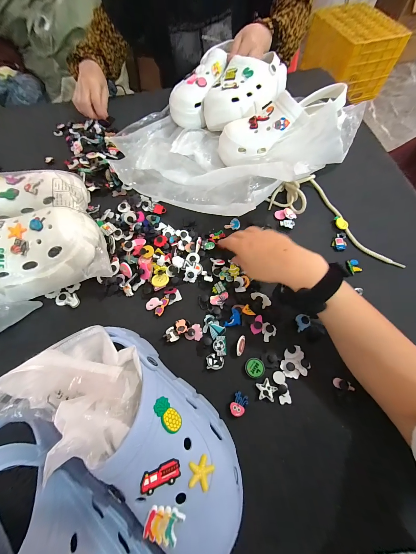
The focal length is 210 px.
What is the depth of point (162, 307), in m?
0.350
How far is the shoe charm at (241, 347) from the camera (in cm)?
31.9
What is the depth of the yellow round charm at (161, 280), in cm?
37.1
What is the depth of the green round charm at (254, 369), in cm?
30.8
